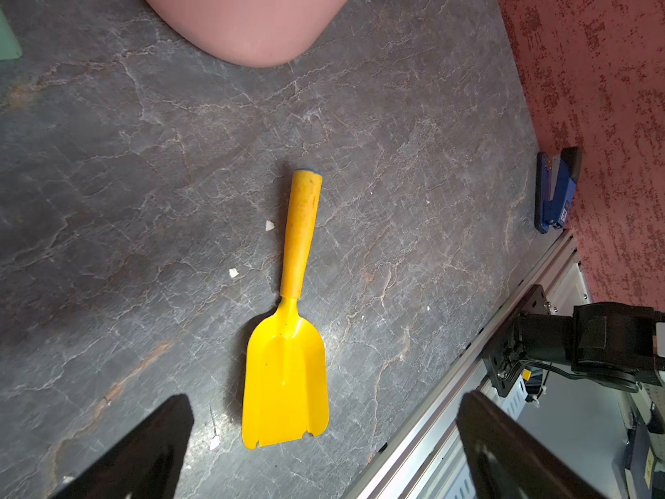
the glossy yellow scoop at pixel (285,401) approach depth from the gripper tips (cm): 8.4
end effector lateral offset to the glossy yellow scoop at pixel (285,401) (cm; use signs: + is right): -3.1
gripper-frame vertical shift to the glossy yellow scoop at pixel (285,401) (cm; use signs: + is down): 11.3
